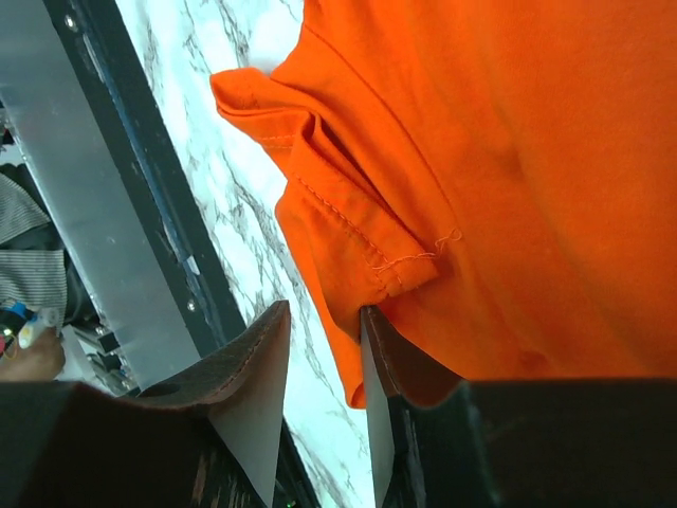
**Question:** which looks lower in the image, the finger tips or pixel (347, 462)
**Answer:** pixel (347, 462)

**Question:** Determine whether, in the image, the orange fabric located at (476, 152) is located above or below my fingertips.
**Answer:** above

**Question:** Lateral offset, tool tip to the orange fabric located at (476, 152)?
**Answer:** right 4.7 cm

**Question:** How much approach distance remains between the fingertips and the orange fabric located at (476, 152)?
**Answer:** 2.3 cm

